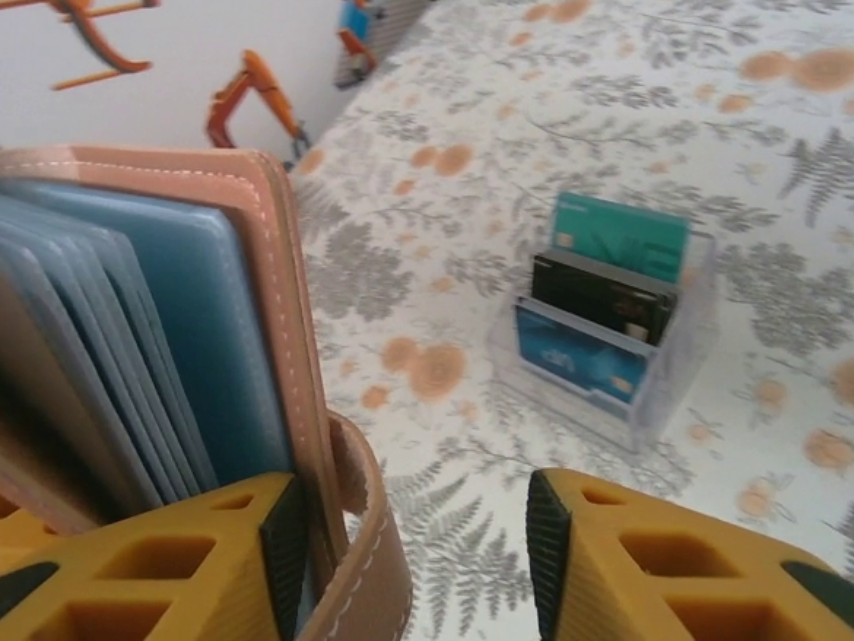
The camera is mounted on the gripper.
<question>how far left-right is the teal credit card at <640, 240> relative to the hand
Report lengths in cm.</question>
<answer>12.7 cm right, approximately.</answer>
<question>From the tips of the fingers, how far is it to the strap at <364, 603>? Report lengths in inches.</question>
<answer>The strap at <364, 603> is 0.7 in away.</answer>
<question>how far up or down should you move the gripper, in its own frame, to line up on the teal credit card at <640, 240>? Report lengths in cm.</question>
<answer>It's 4.6 cm down.</answer>
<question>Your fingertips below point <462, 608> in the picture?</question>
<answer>No.</answer>
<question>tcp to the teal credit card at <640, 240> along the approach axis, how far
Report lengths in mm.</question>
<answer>Estimated 234 mm.</answer>
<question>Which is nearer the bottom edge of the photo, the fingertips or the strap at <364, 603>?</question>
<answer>The strap at <364, 603> is closer to the bottom edge than the fingertips.</answer>
